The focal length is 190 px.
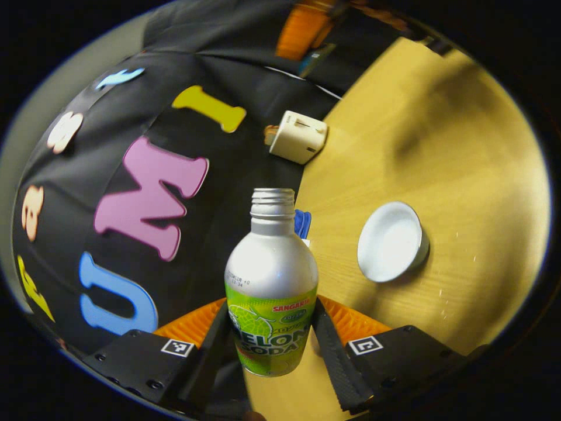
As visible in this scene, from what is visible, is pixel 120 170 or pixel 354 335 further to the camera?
pixel 120 170

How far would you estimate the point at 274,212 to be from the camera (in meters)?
0.107

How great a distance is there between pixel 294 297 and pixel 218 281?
18.73 inches

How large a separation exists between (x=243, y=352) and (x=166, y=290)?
1.480 ft

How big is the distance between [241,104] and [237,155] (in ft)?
0.903

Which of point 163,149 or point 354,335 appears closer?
point 354,335

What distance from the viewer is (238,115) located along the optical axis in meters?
0.621

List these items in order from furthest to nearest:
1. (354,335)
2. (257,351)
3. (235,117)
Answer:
(235,117) → (257,351) → (354,335)

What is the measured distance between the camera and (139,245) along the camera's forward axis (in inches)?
16.22

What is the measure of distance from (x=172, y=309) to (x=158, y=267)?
15.2cm

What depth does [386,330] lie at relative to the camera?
7.5 cm

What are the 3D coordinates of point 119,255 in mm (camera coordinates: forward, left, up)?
(378, 467, -149)

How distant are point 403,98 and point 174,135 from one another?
647 mm

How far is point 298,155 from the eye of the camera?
0.621 meters

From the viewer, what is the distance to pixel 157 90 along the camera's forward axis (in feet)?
1.639

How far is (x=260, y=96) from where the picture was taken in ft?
1.989

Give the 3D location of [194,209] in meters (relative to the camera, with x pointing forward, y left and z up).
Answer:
(0.502, 0.248, 0.004)

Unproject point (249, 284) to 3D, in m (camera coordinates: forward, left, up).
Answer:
(0.096, 0.017, -0.047)

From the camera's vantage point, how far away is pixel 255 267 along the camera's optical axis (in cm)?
9.9

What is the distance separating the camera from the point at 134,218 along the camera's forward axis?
420 mm

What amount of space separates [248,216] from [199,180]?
0.194 m

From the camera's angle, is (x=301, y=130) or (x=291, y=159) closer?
(x=301, y=130)

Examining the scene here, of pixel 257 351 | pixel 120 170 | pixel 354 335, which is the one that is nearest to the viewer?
pixel 354 335
